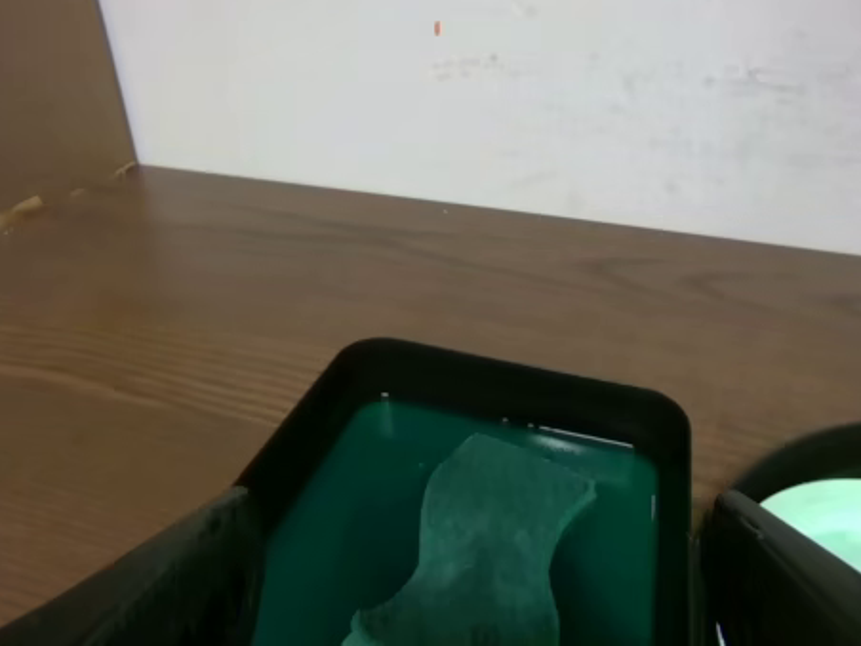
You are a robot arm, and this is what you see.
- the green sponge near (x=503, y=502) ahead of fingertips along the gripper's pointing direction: 13 cm.
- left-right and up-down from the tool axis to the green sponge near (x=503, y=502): Right: 1 cm, down: 12 cm.
